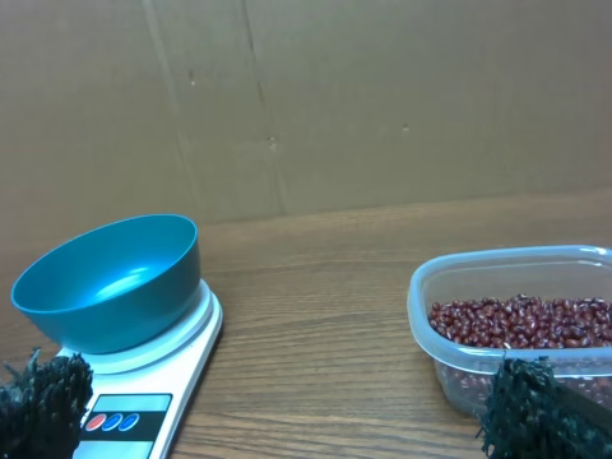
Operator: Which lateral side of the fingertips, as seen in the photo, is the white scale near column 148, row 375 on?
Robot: left
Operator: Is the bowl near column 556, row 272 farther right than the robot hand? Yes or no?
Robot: yes
